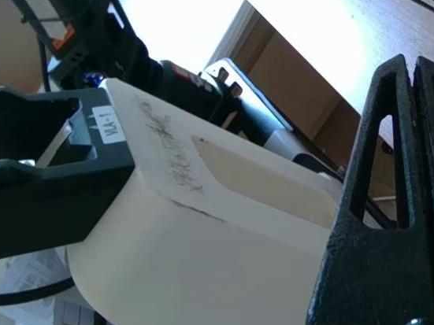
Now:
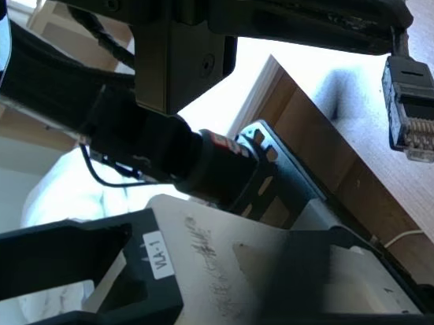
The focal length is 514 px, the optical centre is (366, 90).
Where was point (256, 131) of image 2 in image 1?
[221, 69]
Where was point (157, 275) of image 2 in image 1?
[106, 140]
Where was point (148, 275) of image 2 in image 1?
[96, 140]
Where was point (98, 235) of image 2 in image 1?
[41, 108]
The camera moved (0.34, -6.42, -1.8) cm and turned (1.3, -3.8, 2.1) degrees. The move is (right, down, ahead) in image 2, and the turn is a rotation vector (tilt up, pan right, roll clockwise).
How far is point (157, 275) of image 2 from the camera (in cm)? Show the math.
In image 1: (106, 140)
Lens distortion: small
Without the rotation = (106, 140) rotated by (-1.3, 3.8, -2.1) degrees = (149, 159)
Parallax in y = 159 - 275 = -116 px
Pixels from centre = 159 - 90 = 69 px
Depth = (focal length × move down - pixels from centre × move ahead) / parallax = (514 × (-6.42) - 69 × (-1.8)) / (-116) = (-3299.88 - (-124.2)) / (-116) = -3175.68 / (-116) = 27.4 cm
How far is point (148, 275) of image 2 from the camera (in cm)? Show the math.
In image 1: (96, 140)
Lens distortion: small
Without the rotation = (96, 140) rotated by (-1.3, 3.8, -2.1) degrees = (140, 159)
Parallax in y = 159 - 275 = -116 px
Pixels from centre = 159 - 90 = 69 px
Depth = (focal length × move down - pixels from centre × move ahead) / parallax = (514 × (-6.42) - 69 × (-1.8)) / (-116) = (-3299.88 - (-124.2)) / (-116) = -3175.68 / (-116) = 27.4 cm
